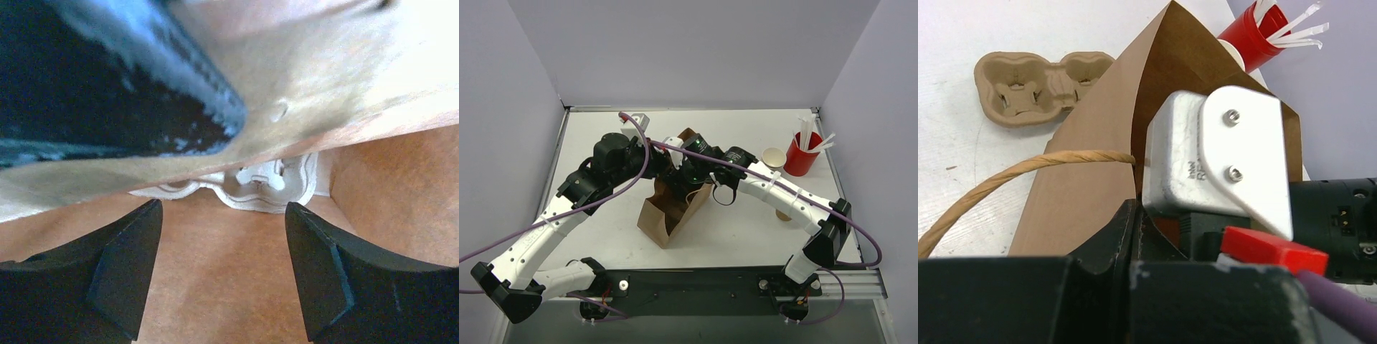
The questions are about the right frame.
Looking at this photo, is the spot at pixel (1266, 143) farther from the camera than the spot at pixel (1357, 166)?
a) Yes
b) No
b
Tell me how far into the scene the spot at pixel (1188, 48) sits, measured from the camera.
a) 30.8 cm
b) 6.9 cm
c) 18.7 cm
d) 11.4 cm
c
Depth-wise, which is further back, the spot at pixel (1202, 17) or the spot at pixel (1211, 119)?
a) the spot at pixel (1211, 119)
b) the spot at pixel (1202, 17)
b
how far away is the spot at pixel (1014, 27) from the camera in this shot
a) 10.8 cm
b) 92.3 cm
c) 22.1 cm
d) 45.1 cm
d
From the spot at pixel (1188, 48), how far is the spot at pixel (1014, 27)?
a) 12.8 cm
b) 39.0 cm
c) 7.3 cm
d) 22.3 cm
b
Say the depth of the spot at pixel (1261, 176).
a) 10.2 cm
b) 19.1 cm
a
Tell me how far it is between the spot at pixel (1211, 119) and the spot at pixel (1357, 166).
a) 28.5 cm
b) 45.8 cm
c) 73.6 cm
c
